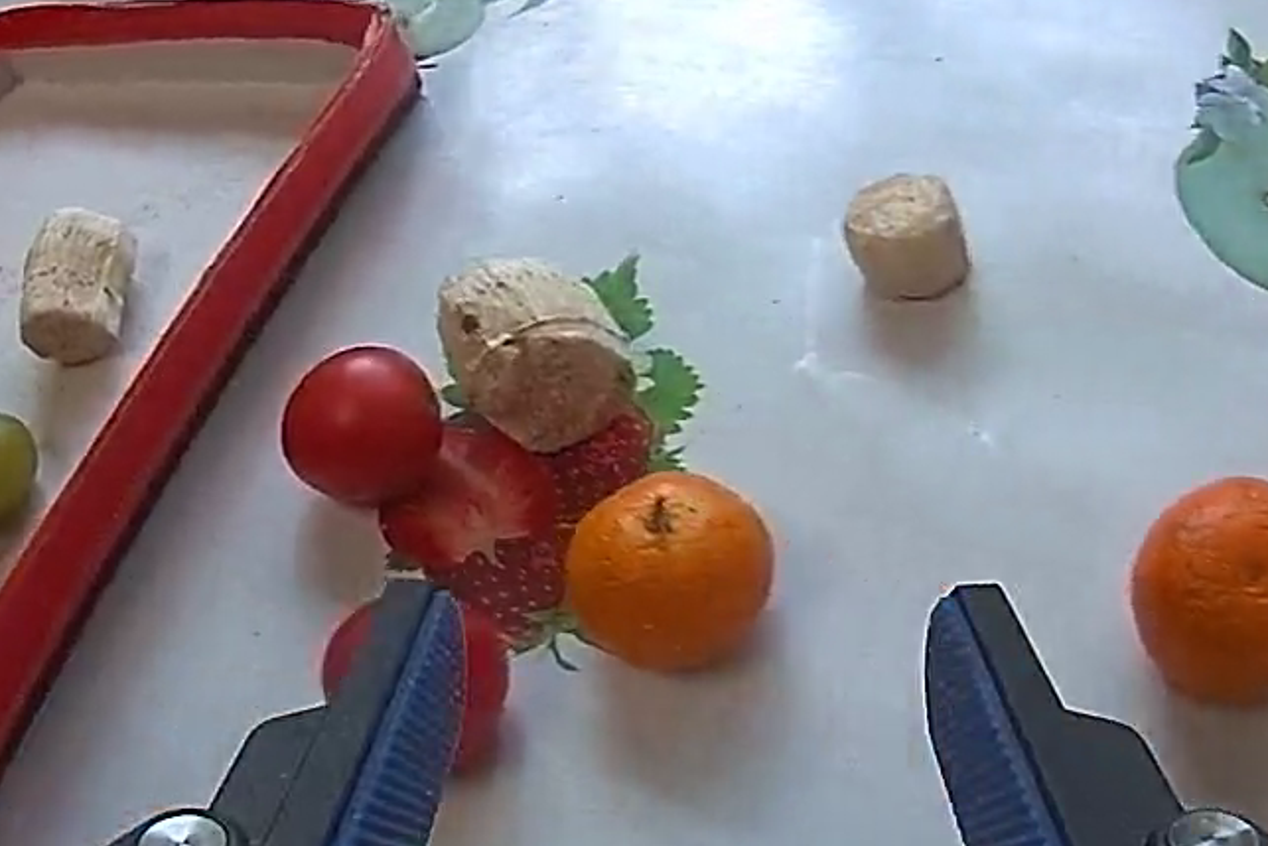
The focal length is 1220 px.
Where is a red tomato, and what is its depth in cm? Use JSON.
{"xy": [363, 423], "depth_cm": 23.4}
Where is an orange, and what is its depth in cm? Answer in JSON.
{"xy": [1241, 574], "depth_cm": 17.0}
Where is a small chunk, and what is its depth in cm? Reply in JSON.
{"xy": [79, 253], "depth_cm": 28.6}
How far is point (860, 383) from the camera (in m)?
0.245
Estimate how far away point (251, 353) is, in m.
0.285
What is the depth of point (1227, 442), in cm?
21.8
